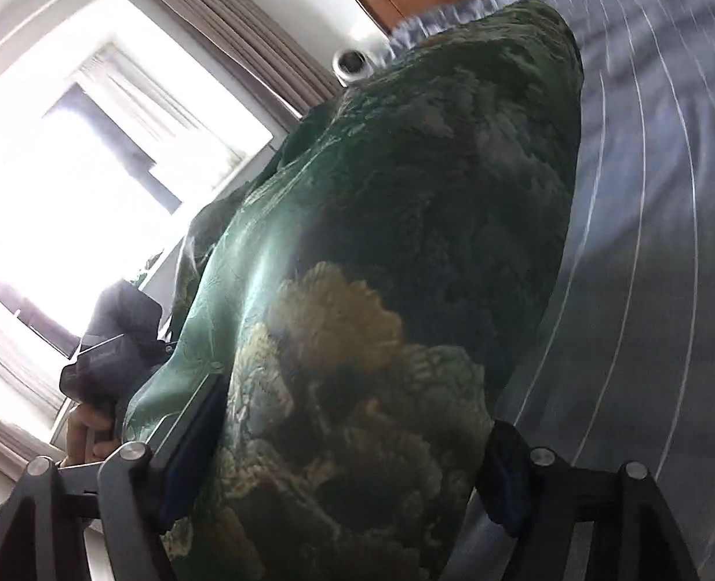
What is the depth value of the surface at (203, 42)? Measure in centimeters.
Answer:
About 183.3 cm.
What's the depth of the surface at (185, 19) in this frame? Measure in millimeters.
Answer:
About 1673 mm.
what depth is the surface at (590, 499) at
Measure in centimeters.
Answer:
About 6.1 cm.
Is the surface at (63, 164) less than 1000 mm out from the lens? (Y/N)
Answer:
N.
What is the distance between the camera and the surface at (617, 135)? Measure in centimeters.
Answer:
About 26.4 cm.
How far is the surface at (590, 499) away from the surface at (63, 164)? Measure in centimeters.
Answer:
About 335.8 cm.
